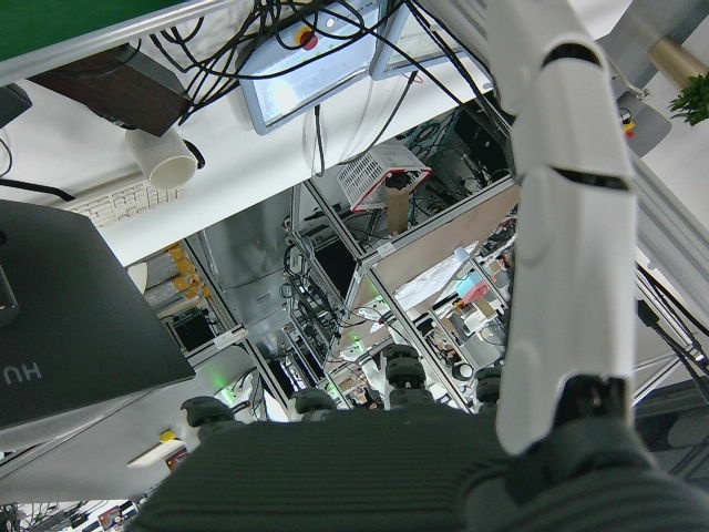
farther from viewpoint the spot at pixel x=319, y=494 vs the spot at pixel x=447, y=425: The spot at pixel x=447, y=425.
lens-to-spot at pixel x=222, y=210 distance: 1200 millimetres.
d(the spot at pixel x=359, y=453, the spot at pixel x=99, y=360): 523 millimetres.
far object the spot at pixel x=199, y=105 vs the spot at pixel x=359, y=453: The spot at pixel x=199, y=105.
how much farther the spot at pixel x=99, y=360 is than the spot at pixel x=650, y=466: 463 millimetres.
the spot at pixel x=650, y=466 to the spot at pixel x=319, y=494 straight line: 93 millimetres.
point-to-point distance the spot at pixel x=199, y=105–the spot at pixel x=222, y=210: 404 millimetres.
